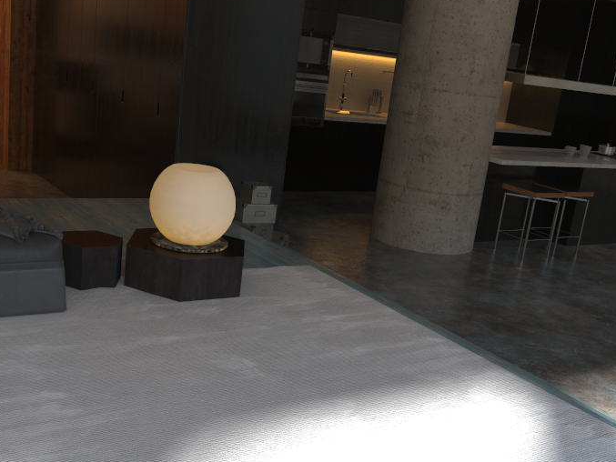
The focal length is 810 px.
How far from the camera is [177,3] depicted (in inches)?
239

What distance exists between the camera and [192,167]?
4.39 meters

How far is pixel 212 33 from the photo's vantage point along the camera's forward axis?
6128 mm

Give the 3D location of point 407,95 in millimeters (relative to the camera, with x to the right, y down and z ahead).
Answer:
(946, -1290, 7727)

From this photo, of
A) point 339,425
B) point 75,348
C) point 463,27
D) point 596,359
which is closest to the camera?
point 339,425

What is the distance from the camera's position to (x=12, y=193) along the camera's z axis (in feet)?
26.6

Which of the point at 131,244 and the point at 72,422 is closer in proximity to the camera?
the point at 72,422

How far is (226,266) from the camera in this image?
170 inches

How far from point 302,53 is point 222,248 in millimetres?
5711

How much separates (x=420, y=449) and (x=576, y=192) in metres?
6.04

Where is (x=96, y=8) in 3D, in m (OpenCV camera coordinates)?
(-1.88, -1.98, 7.44)

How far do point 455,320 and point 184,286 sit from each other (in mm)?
2485

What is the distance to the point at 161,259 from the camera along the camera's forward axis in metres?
4.21

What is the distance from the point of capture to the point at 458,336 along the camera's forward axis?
515cm

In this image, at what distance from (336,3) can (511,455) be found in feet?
25.1

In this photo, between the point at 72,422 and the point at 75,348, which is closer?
the point at 72,422

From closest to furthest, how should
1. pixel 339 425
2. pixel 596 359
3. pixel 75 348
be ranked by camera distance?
pixel 339 425
pixel 75 348
pixel 596 359

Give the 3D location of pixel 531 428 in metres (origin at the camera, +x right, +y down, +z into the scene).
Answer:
(0.92, 0.81, 3.23)

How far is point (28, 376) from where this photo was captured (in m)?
3.16

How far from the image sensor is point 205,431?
289 cm

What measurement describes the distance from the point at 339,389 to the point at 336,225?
5.25 m

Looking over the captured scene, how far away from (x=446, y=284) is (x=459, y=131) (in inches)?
62.8

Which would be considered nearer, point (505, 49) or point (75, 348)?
point (75, 348)
